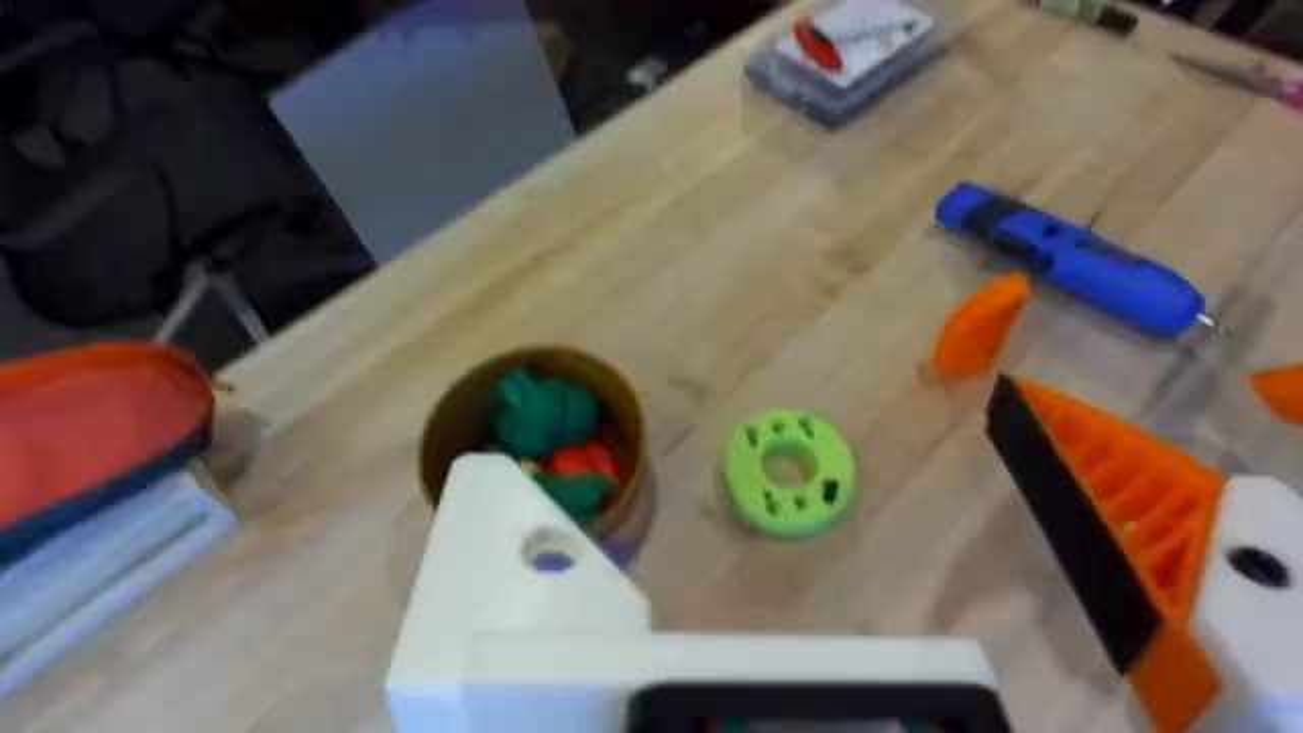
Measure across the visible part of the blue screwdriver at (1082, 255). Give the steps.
True size ~ 5.1 cm
Opposite edges: (1064, 292), (1095, 232)
Apparent size = sqrt((1095 - 1064)**2 + (292 - 232)**2) = 68 px
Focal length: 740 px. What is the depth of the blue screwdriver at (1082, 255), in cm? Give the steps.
Distance from the camera = focal length * true size / apparent size = 740 * 5.1 / 68 = 55.5 cm
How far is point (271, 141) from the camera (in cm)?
145.3
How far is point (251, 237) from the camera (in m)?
1.603
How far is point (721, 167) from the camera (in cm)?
71.6
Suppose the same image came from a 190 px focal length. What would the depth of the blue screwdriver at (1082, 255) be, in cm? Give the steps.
Distance from the camera = focal length * true size / apparent size = 190 * 5.1 / 68 = 14.2 cm
